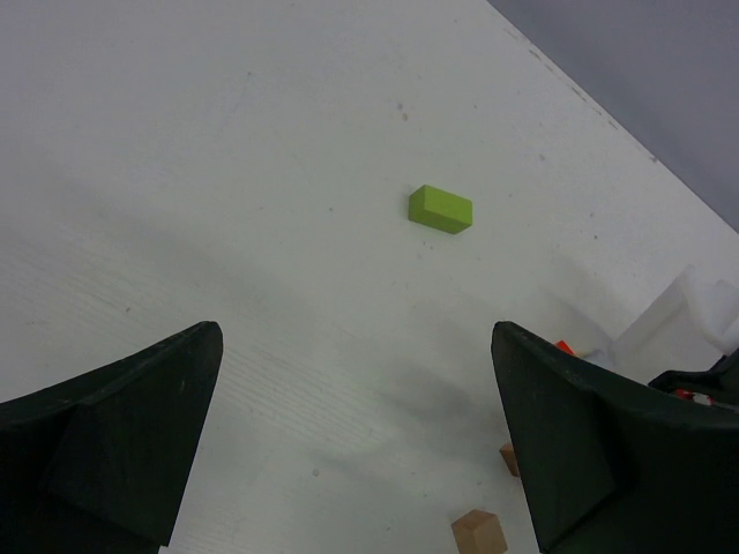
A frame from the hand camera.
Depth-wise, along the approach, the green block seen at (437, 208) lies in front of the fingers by 20 centimeters.
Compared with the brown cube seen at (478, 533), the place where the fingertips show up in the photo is higher.
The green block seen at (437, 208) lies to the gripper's right.
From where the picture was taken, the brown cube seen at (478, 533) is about 30 centimeters away.
